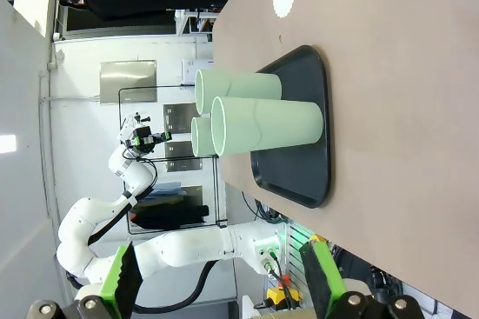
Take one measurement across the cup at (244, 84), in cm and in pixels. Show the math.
Real size ≈ 17.0 cm
Opposite edges: (195, 93), (279, 79)
Size in the image = √((279 − 195)² + (93 − 79)²) = 85 px
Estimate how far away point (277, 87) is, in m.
0.591
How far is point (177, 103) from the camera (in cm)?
435.9
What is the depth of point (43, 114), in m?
3.723
